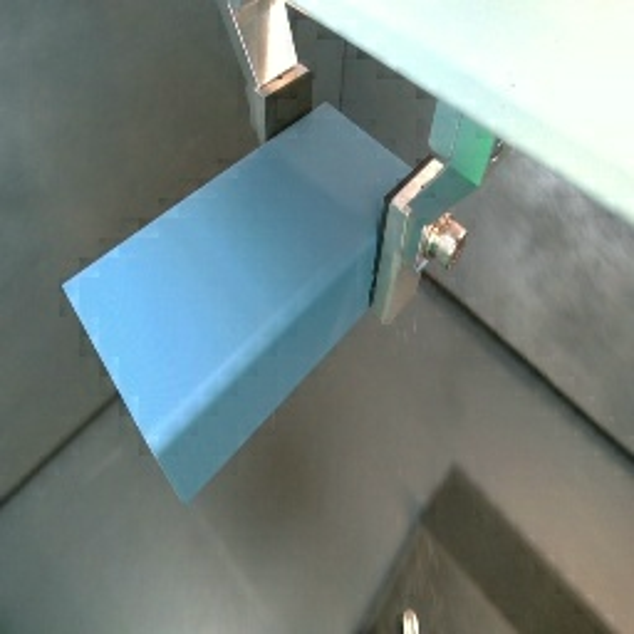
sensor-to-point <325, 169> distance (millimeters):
137
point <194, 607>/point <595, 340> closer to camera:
point <194, 607>
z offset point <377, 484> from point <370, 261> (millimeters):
155
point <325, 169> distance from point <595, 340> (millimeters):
286
